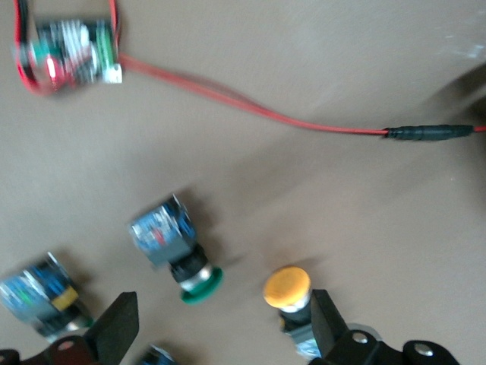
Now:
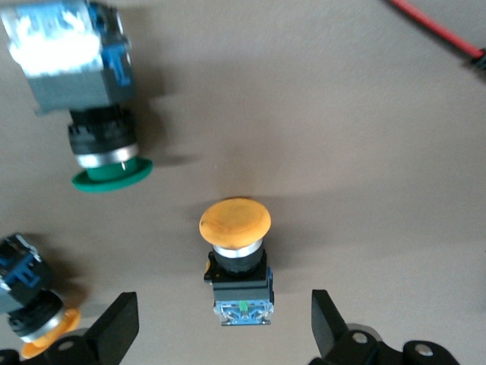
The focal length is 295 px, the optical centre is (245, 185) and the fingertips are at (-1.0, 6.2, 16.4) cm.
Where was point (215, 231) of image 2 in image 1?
[275, 298]
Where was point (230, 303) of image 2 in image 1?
[306, 343]
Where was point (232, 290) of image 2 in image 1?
[304, 333]
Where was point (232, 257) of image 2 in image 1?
[294, 310]
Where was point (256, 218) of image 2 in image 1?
[298, 279]
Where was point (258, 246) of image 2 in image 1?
[308, 297]
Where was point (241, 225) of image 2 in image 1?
[290, 288]
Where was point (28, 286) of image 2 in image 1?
out of view
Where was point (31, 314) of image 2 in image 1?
out of view
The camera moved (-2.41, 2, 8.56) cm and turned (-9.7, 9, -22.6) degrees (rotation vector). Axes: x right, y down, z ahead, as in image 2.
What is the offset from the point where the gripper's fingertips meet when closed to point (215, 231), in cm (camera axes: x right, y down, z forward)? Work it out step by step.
Same point in image 1: (275, 298)
Lens distortion: small
Without the rotation = (275, 298) rotated by (9.7, -9, 22.6) degrees = (195, 239)
Parallax in x = 195 - 215 = -20 px
Pixels from centre = 195 - 245 = -50 px
Depth = (focal length * move right - pixels from centre * move ahead) / parallax = (295 * (-2.41) - (-50) * 8.56) / (-20) = (-710.95 - (-428)) / (-20) = -282.95 / (-20) = 14.1 cm
Right of the camera = (x - centre x) * depth / focal length = (215 - 245) * 14.1 / 295 = -1.4 cm
Down from the camera = (y - centre y) * depth / focal length = (231 - 185) * 14.1 / 295 = 2.2 cm
Offset = (right, down, depth) - fingertips = (-1.4, 2.2, 14.1) - (-1.0, 6.2, 16.4) = (-0.4, -4.0, -2.3) cm
Between the fingers? no
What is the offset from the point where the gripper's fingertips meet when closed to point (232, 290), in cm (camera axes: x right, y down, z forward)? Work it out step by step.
Same point in image 1: (304, 333)
Lens distortion: small
Without the rotation = (304, 333) rotated by (9.7, -9, 22.6) degrees = (208, 277)
Parallax in x = 208 - 232 = -24 px
Pixels from centre = 208 - 245 = -37 px
Depth = (focal length * move right - pixels from centre * move ahead) / parallax = (295 * (-2.41) - (-37) * 8.56) / (-24) = (-710.95 - (-316.72)) / (-24) = -394.23 / (-24) = 16.4 cm
Right of the camera = (x - centre x) * depth / focal length = (232 - 245) * 16.4 / 295 = -0.7 cm
Down from the camera = (y - centre y) * depth / focal length = (290 - 185) * 16.4 / 295 = 5.8 cm
Offset = (right, down, depth) - fingertips = (-0.7, 5.8, 16.4) - (-1.0, 6.2, 16.4) = (0.3, -0.4, 0.0) cm
Between the fingers? yes
